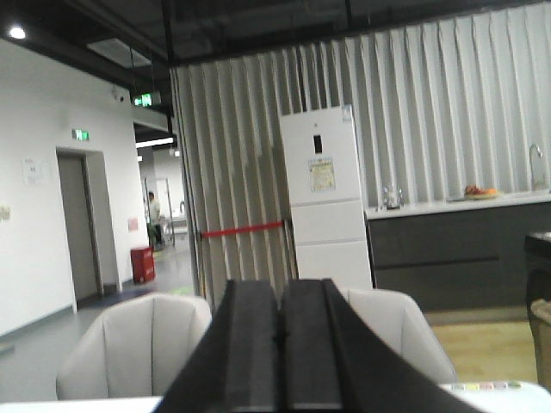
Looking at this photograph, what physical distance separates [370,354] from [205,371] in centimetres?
3.2

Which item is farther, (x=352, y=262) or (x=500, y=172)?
(x=500, y=172)

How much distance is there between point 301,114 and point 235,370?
10.780ft

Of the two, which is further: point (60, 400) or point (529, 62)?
point (529, 62)

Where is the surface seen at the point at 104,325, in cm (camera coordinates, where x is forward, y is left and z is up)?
(132.2, 52.0, -40.0)

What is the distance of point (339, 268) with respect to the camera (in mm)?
3322

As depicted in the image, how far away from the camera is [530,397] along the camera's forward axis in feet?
2.777

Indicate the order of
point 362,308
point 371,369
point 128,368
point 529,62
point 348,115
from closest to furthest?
point 371,369 → point 362,308 → point 128,368 → point 348,115 → point 529,62

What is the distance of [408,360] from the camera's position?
104.2 centimetres

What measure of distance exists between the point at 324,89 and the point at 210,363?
4007 mm

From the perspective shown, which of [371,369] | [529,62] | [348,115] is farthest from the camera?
[529,62]

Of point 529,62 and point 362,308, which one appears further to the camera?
point 529,62

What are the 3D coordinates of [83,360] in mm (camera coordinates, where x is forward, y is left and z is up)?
(1251, 552, -481)

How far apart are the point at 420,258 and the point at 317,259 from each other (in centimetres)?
83.1

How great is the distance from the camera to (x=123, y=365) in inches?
50.96

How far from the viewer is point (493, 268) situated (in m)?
3.328

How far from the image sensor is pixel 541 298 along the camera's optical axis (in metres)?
2.003

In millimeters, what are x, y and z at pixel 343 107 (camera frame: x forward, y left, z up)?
(3215, -533, 671)

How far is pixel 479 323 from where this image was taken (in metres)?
3.363

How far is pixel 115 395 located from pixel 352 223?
7.572 ft

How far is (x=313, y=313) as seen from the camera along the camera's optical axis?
0.100m

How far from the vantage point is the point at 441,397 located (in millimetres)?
74

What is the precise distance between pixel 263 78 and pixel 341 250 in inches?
71.88
